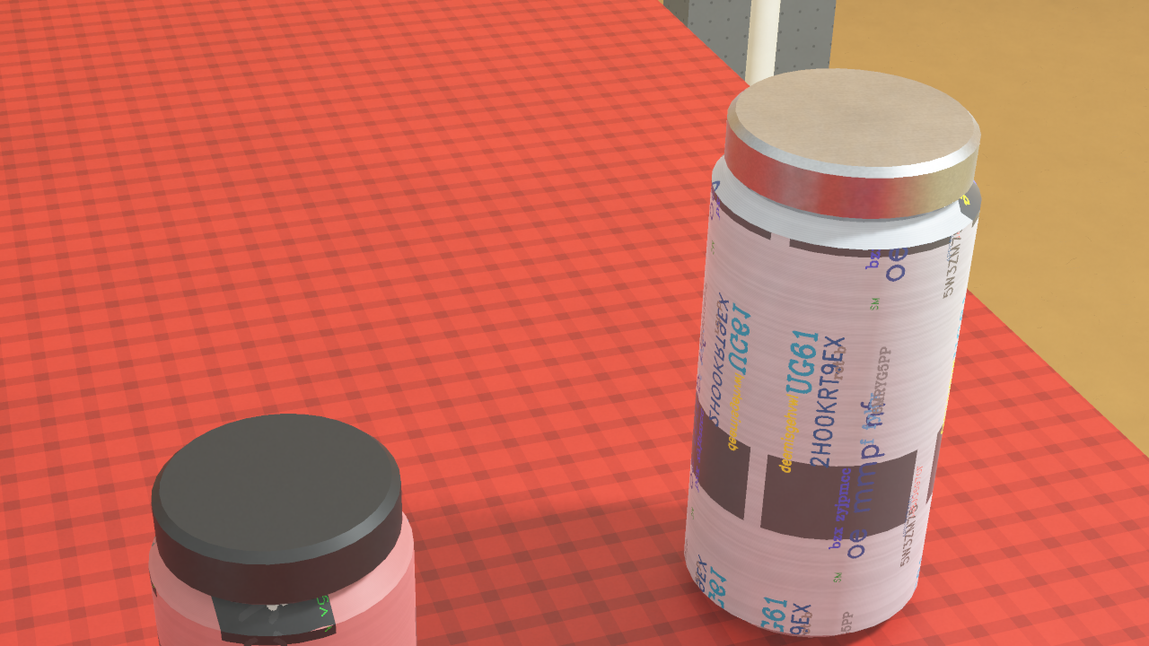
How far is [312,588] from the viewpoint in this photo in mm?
368

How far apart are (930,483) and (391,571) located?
0.541 feet

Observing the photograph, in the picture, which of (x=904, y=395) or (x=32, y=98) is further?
(x=32, y=98)

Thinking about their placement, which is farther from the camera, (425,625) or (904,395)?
(425,625)

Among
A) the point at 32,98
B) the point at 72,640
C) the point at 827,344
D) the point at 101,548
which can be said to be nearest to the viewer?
the point at 827,344

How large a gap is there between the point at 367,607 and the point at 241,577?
0.030 m

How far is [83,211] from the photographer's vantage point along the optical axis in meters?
0.696

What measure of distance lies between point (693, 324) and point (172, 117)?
0.286 meters

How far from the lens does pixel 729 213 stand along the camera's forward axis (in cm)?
43.0

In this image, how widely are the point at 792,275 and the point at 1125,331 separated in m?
1.486

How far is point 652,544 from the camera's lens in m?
0.520

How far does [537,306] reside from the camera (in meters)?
0.640

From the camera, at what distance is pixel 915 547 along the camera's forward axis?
47.9cm

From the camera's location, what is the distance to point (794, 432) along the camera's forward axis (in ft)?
1.455

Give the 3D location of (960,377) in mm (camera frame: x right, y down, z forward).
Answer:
(138, 19, 605)

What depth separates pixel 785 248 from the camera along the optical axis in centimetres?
41.9

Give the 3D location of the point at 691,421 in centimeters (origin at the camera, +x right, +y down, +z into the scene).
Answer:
(4.0, 3.3, 57.7)
